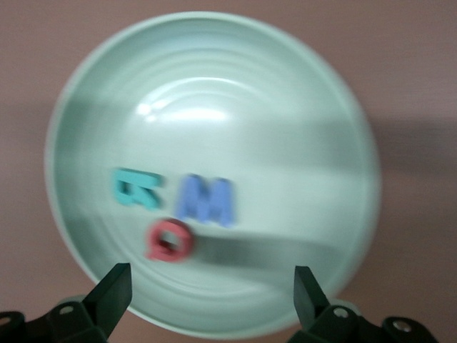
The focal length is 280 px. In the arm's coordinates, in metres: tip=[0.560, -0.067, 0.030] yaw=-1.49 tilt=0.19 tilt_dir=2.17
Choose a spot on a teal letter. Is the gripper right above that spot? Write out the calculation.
Teal letter: pixel (136, 187)
Where the gripper would land: (223, 254)
Gap right in the image ≈ -0.058 m
Gap up in the image ≈ 0.049 m
Image right, in the arm's axes = (cos(yaw), sin(yaw)) = (cos(-1.49), sin(-1.49)) = (0.081, -0.997)
Image up, in the arm's axes = (-sin(yaw), cos(yaw)) = (0.997, 0.081)
Move = gap right × image right + gap up × image up = -0.058 × (0.081, -0.997) + 0.049 × (0.997, 0.081) = (0.044, 0.062) m
New position = tip + move = (0.560, -0.067) + (0.044, 0.062) = (0.604, -0.005) m
Distance to move = √(0.044² + 0.062²) = 0.076 m
Lined up (within 0.02 m)? 0.076 ≥ 0.02, so no
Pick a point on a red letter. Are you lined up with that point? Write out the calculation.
Red letter: pixel (170, 239)
Where the gripper would land: (223, 254)
Gap right in the image ≈ -0.038 m
Gap up in the image ≈ 0.009 m
Image right, in the arm's axes = (cos(yaw), sin(yaw)) = (cos(-1.49), sin(-1.49)) = (0.081, -0.997)
Image up, in the arm's axes = (-sin(yaw), cos(yaw)) = (0.997, 0.081)
Move = gap right × image right + gap up × image up = -0.038 × (0.081, -0.997) + 0.009 × (0.997, 0.081) = (0.006, 0.039) m
New position = tip + move = (0.560, -0.067) + (0.006, 0.039) = (0.566, -0.028) m
Distance to move = √(0.006² + 0.039²) = 0.039 m
Lined up (within 0.02 m)? 0.039 ≥ 0.02, so no
